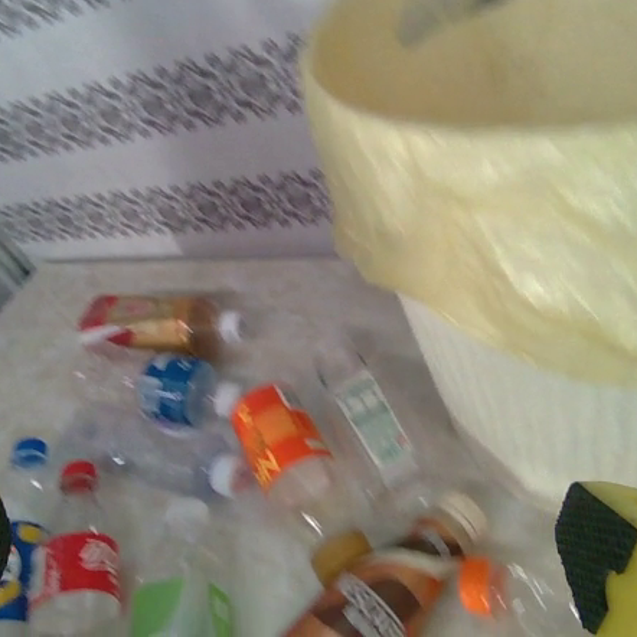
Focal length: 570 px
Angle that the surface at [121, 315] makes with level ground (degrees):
5
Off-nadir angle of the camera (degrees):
46
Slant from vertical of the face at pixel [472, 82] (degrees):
7
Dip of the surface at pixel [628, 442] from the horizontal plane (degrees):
86
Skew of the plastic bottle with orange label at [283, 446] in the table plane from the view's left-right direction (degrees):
62
